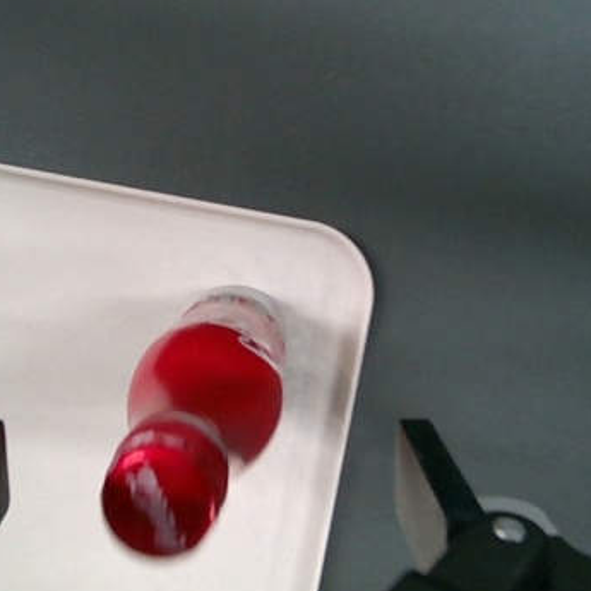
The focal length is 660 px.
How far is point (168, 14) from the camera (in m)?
0.34
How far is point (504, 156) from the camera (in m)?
0.34
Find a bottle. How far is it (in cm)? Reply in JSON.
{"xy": [206, 381], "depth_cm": 22.6}
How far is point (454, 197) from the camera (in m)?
0.34
